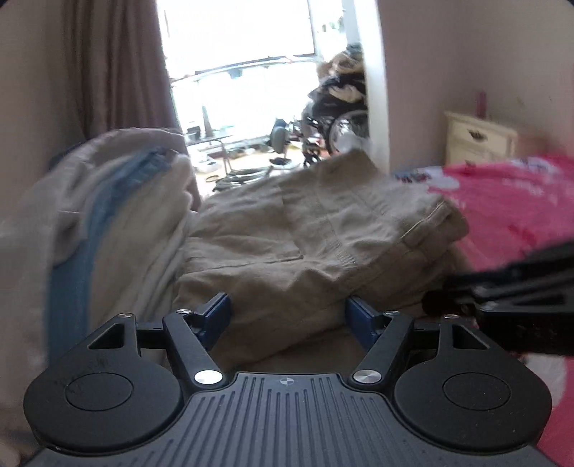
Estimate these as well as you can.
How far is the spot at pixel 299,349 from where the picture was taken? Answer in a sentence. It's 153 mm away.
the spot at pixel 255,298 further from lens than the folded khaki trousers located at 323,234 Nope
If you measured straight from the spot at pixel 498,182 to the folded khaki trousers located at 323,234 with a ruler, what would you get? Tell me briefly. Approximately 672 mm.
I'd like the distance from the camera to the spot at pixel 473,160. Answer in a sentence. The camera is 1195 mm from the spot at pixel 473,160.
How far off is the spot at pixel 335,10 from whoever took this picture? Tell me briefly. About 2032 mm.
Which object, the spot at pixel 460,104 or the spot at pixel 319,106, has more distance to the camera? Answer in a sentence. The spot at pixel 319,106 is further.
Please report the distance between the lens and the spot at pixel 498,182. Tell me briefly. 564 mm, roughly.
